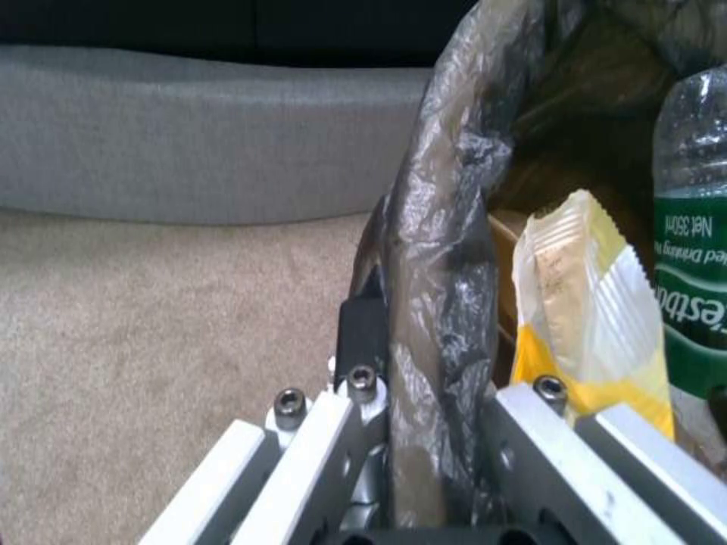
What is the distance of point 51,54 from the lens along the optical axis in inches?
16.51

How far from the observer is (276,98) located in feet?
1.555

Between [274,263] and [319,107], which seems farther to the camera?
[274,263]

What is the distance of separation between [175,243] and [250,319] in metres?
0.155

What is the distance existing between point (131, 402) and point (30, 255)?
0.764 ft

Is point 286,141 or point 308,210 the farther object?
point 308,210

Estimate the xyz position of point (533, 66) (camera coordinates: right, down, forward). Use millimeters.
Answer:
(65, -60, 139)

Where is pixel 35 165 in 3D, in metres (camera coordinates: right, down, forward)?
(-0.433, -0.109, 0.482)

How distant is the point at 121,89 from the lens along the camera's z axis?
1.429 feet

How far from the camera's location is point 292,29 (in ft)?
1.533

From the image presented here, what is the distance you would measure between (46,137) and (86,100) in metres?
0.077

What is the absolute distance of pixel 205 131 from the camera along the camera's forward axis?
0.481 metres

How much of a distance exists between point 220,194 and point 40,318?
25.4cm

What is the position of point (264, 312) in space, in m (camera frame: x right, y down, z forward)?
(-0.141, 0.041, 0.532)

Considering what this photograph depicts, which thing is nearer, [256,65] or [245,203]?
[256,65]

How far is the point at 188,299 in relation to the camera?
52.0cm

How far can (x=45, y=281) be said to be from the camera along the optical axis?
0.490 meters

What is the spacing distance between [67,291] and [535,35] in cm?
58.8

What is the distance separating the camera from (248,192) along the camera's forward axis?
1.800 ft

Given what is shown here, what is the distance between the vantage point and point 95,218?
548 millimetres

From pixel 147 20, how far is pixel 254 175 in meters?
0.183
